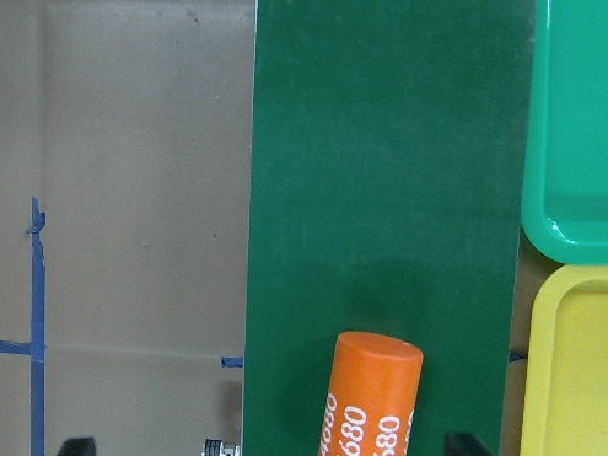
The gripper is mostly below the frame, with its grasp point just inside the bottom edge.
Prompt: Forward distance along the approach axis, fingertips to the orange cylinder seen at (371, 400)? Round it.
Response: 13 centimetres.

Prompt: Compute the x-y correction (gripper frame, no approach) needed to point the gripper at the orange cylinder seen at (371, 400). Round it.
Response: 6 centimetres to the right, then 3 centimetres down.

